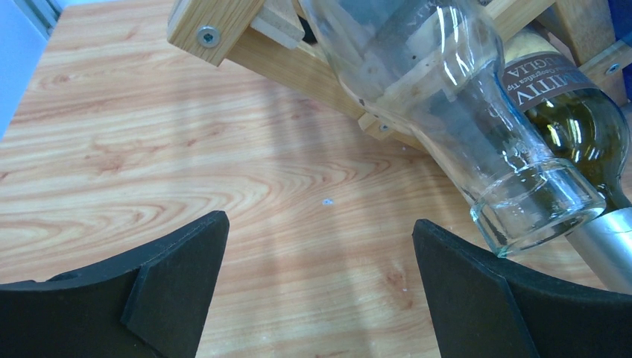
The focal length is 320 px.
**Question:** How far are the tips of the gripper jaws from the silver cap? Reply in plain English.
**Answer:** Measured at the fingertips, my distance to the silver cap is 12.3 cm.

